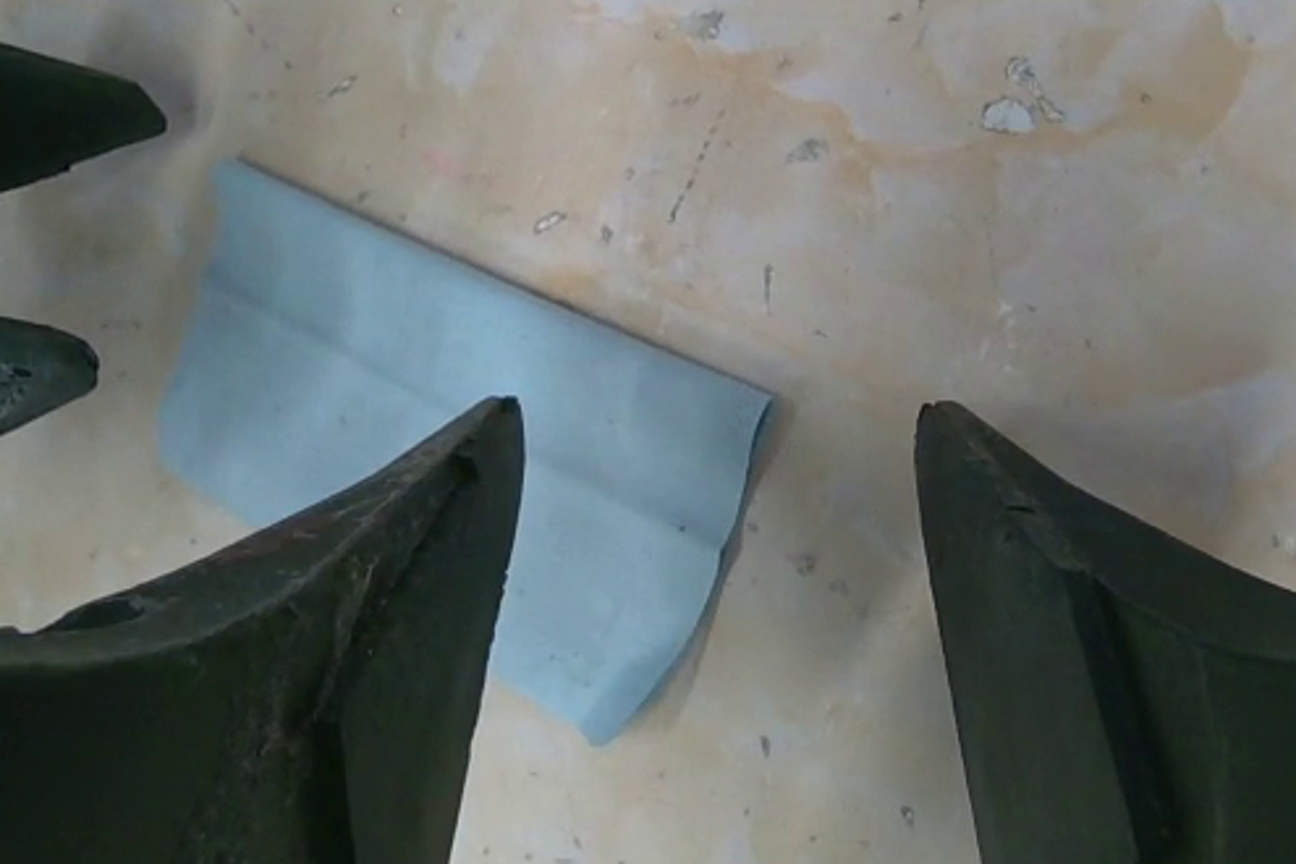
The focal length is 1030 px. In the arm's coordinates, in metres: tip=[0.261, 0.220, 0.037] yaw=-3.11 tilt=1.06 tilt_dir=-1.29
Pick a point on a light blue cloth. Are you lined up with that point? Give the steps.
Light blue cloth: at (341, 339)
Going straight down, the gripper lands at: (781, 423)
Error right in the picture ≈ -0.097 m
Error up in the picture ≈ 0.016 m
Picture right, in the arm's axes = (cos(yaw), sin(yaw)) = (cos(-3.11), sin(-3.11)) = (-1.000, -0.032)
Picture up, in the arm's axes = (-sin(yaw), cos(yaw)) = (0.032, -1.000)
Move = error right · picture right + error up · picture up = -0.097 · (-1.000, -0.032) + 0.016 · (0.032, -1.000) = (0.098, -0.013) m
Goal = tip + move = (0.261, 0.220) + (0.098, -0.013) = (0.359, 0.207) m
Distance to move = √(0.098² + (-0.013)²) = 0.099 m
Lined up (within 0.02 m)? 0.099 ≥ 0.02, so no
